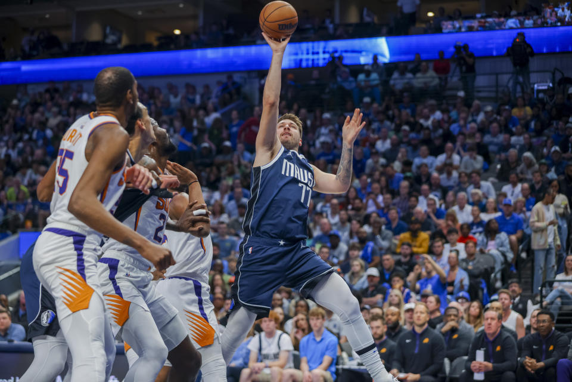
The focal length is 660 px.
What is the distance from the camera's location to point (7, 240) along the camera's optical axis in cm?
1541

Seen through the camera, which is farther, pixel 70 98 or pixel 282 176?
pixel 70 98

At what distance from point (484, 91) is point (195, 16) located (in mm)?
17353

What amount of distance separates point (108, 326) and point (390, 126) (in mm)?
13849

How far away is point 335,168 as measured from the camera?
15.1m

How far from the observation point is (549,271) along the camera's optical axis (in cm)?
1100

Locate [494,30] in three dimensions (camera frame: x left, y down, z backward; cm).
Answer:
(-590, -455, -1872)

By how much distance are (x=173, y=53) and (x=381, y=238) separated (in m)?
14.5

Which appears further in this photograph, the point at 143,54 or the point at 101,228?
the point at 143,54

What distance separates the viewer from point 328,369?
9.02 meters

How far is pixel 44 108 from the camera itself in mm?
22641

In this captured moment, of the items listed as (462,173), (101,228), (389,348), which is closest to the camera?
(101,228)

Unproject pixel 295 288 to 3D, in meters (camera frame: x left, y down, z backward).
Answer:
(-0.07, 0.77, -5.19)

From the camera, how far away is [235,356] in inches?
387

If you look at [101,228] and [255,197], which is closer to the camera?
[101,228]

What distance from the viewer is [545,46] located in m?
15.8

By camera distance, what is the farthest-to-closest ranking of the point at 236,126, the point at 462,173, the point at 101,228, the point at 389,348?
the point at 236,126 → the point at 462,173 → the point at 389,348 → the point at 101,228

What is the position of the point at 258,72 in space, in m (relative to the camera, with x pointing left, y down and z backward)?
(0.91, -3.88, -21.70)

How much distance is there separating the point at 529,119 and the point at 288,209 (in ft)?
38.0

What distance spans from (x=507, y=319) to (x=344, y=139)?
202 inches

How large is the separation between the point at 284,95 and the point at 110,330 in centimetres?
1557

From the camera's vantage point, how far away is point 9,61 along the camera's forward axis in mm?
25672

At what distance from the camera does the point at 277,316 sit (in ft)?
32.8
